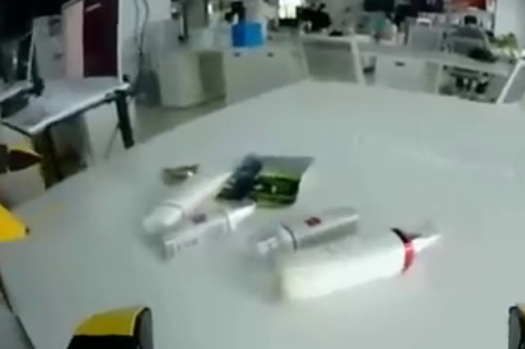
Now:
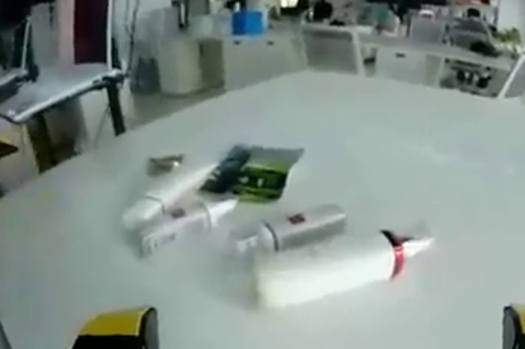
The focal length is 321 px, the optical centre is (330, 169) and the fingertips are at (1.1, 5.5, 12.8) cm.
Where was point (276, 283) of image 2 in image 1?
[297, 279]
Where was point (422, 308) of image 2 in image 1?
[432, 303]
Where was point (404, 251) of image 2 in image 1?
[413, 247]
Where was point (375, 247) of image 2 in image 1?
[387, 243]
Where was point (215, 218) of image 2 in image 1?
[234, 222]
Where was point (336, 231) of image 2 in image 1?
[349, 232]
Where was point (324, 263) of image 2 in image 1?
[341, 260]
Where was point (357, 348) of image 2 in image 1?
[373, 337]
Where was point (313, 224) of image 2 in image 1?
[328, 225]
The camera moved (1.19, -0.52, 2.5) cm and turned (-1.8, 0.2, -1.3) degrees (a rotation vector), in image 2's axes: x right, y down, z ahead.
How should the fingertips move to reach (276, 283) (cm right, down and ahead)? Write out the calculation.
Same point in image 1: (297, 279)
Lens distortion: too large to triangulate
Estimated depth ≈ 23.6 cm
Right of the camera ≈ -4.2 cm
Down from the camera ≈ 8.8 cm
From the fingertips = (right, down, depth) - fingertips = (-4.2, 8.8, 23.6) - (1.1, 5.5, 12.8) = (-5.3, 3.3, 10.8) cm
Between the fingers? no
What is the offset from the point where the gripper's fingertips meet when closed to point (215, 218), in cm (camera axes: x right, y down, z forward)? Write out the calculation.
Same point in image 1: (234, 222)
Lens distortion: too large to triangulate
Estimated depth ≈ 33.4 cm
Right of the camera ≈ -12.7 cm
Down from the camera ≈ 5.3 cm
From the fingertips = (right, down, depth) - fingertips = (-12.7, 5.3, 33.4) - (1.1, 5.5, 12.8) = (-13.8, -0.2, 20.6) cm
Between the fingers? no
